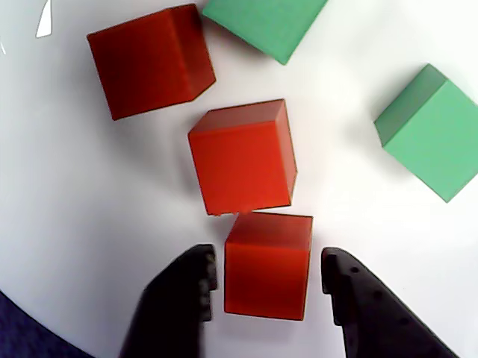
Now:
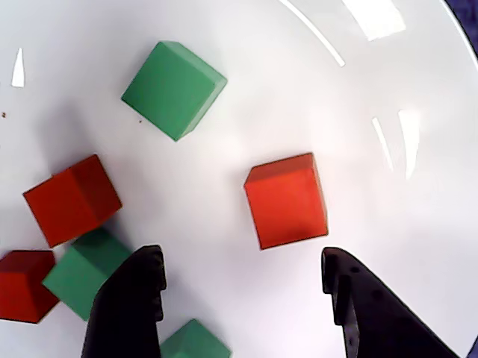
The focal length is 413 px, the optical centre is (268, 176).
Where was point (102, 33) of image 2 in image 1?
out of view
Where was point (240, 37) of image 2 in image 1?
out of view
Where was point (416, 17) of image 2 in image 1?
out of view
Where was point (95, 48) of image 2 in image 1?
out of view
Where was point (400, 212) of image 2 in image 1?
out of view
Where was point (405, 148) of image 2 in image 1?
out of view
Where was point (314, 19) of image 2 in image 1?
out of view
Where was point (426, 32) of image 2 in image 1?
out of view
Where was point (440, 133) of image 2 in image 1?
out of view
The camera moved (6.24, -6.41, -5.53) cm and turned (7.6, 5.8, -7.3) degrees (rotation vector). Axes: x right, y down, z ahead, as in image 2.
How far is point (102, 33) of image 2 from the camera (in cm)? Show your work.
In image 1: out of view, so can't triangulate
Estimated depth ≈ 13.3 cm
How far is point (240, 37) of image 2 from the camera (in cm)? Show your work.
In image 1: out of view, so can't triangulate
Estimated depth ≈ 13.6 cm
